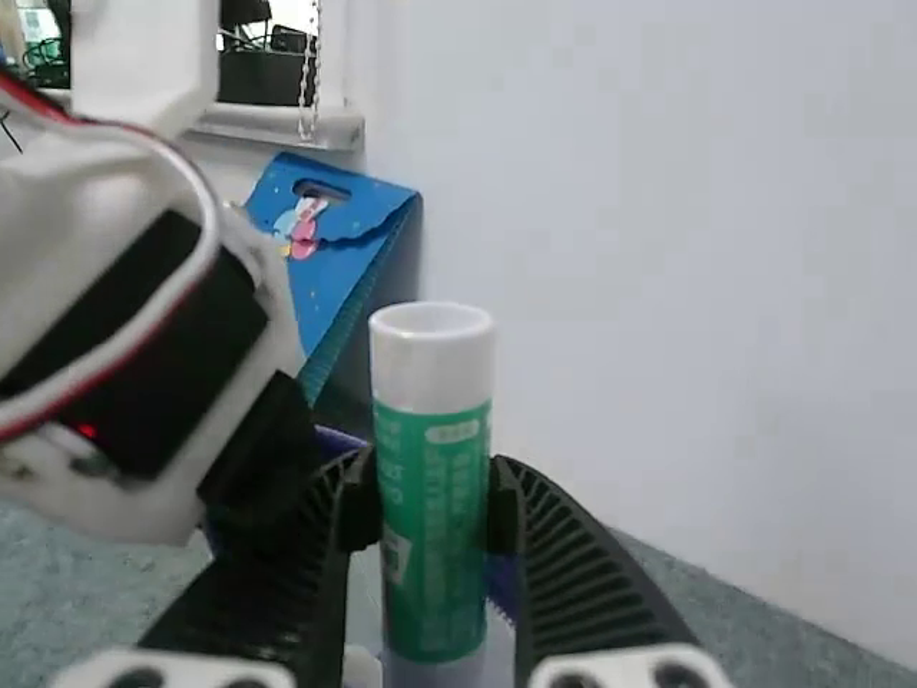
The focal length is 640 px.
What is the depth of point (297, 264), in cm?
54.6
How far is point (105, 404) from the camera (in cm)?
8.8
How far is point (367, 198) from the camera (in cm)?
53.7
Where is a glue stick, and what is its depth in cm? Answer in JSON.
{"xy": [431, 559], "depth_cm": 11.1}
